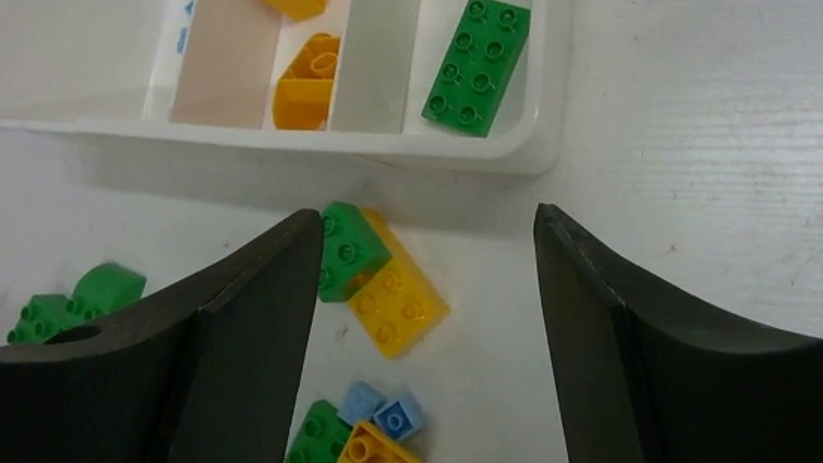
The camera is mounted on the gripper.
To reach the green brick at (x=490, y=35), the blue brick at (x=363, y=400) would have to move horizontally in the image, toward the right.
Vertical direction of the green brick at (x=490, y=35) from the yellow brick at (x=401, y=307) in the frame: up
The translation of the yellow brick at (x=401, y=307) that puts it where the blue brick at (x=363, y=400) is, in camera coordinates, is 1 inch left, 2 inches down and 0 inches forward.
